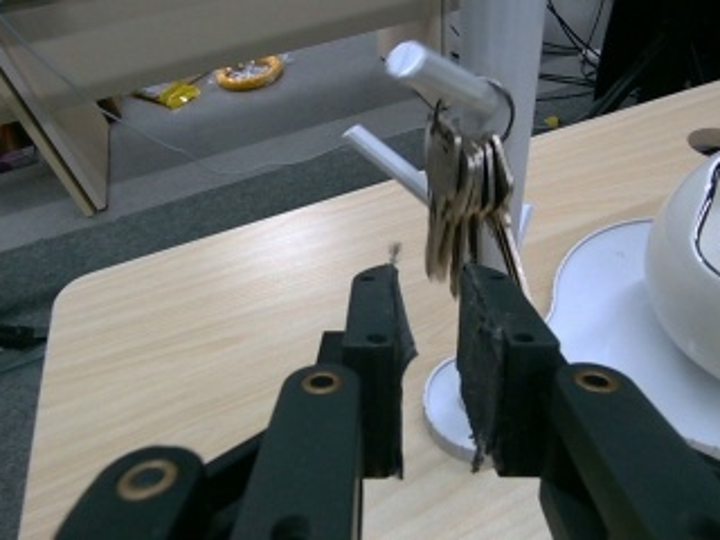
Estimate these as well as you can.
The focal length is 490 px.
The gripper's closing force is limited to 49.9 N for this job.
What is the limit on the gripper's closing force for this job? The gripper's closing force is limited to 49.9 N.
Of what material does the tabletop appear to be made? Pale wood or wood laminate
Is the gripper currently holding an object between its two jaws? No, it is not.
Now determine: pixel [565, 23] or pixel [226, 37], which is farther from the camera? pixel [565, 23]
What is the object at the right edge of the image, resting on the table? It is a rounded, glossy white object on a flat white base.
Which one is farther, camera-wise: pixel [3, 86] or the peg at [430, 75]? pixel [3, 86]
